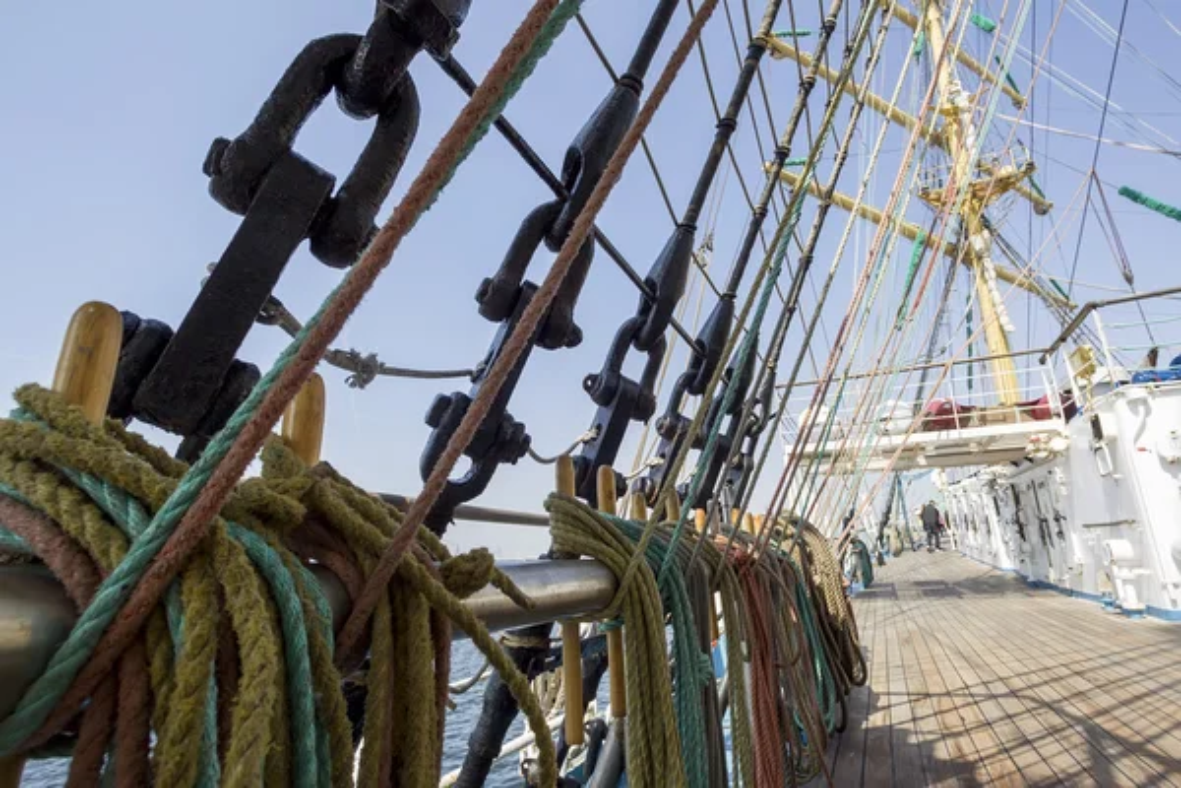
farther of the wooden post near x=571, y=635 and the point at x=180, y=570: wooden post near x=571, y=635
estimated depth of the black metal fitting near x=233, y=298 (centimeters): 77.4
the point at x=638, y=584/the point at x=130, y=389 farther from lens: point at x=638, y=584
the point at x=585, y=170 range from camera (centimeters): 110.6
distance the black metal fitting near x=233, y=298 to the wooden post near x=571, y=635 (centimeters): 58.9
